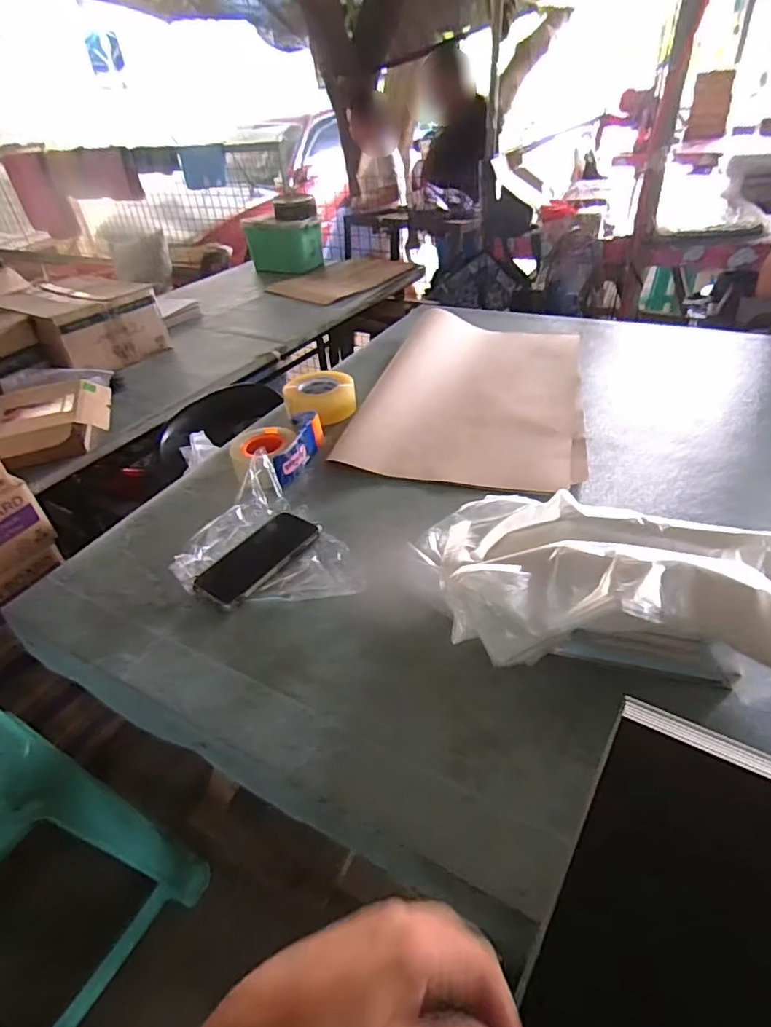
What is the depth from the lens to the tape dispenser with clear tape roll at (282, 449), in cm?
85.2
